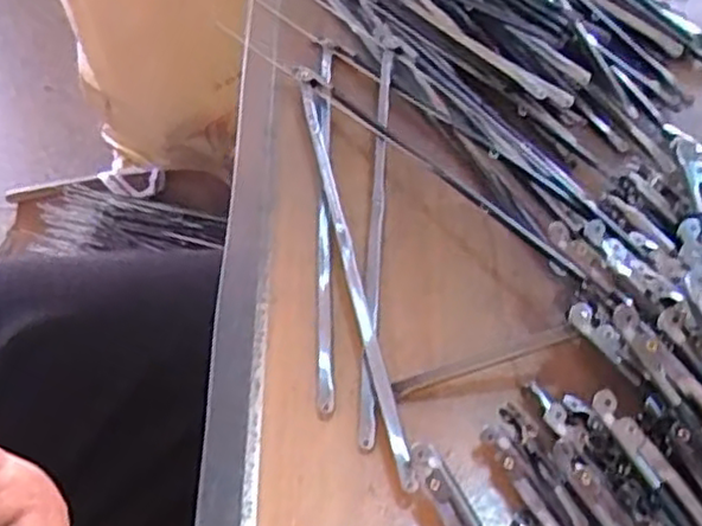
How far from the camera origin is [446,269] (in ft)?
0.911

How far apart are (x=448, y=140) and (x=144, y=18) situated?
2.378 feet

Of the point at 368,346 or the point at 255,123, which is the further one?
the point at 255,123

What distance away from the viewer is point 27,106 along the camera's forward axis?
49.68 inches

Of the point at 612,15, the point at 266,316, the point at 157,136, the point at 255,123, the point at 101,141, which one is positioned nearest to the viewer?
the point at 266,316

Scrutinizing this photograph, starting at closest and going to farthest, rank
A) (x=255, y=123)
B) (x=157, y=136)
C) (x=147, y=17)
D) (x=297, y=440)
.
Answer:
1. (x=297, y=440)
2. (x=255, y=123)
3. (x=147, y=17)
4. (x=157, y=136)

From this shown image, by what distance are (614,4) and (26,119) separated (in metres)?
1.063

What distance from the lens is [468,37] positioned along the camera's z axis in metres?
0.345

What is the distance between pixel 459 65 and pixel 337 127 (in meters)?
0.064

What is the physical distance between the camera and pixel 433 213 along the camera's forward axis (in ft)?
0.955

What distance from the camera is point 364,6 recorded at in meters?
0.361

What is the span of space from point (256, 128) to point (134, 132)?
0.790 m

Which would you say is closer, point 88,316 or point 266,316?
point 266,316

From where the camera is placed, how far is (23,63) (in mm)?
1290

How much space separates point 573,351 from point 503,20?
0.172 meters

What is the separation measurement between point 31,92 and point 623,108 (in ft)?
3.827

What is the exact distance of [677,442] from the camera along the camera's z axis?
7.80 inches

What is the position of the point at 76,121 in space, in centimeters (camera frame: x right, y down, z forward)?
(-43.8, -22.6, 123.9)

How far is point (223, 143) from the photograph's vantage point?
1.023m

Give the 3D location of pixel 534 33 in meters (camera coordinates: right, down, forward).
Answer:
(0.082, -0.103, 0.341)

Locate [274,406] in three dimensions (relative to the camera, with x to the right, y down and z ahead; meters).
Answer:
(-0.024, 0.045, 0.243)

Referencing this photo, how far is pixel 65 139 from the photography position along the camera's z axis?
1242 mm

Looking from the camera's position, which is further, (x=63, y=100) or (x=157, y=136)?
(x=63, y=100)
